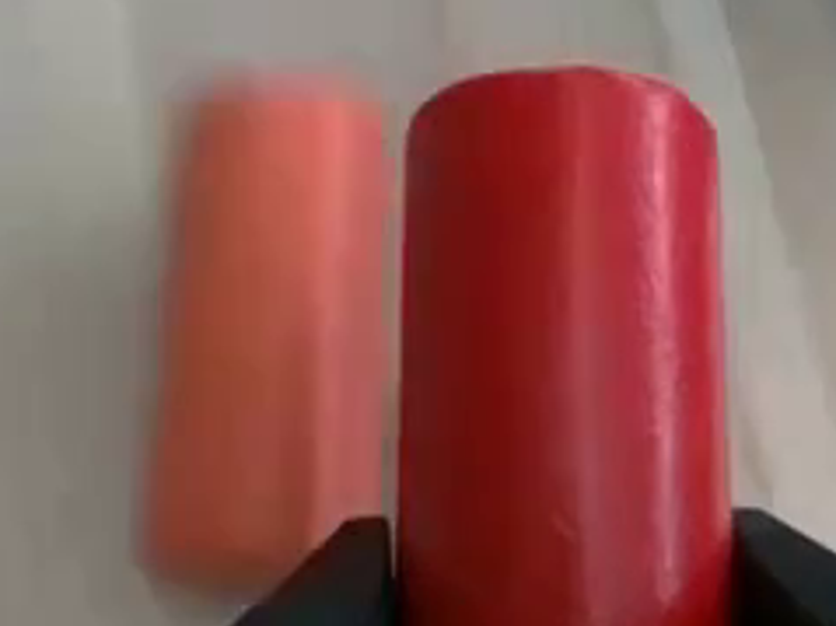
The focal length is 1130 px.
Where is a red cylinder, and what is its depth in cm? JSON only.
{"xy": [564, 505], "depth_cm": 8.8}
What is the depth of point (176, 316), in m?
0.14
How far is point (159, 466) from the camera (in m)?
0.14
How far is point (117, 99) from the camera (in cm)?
17.5
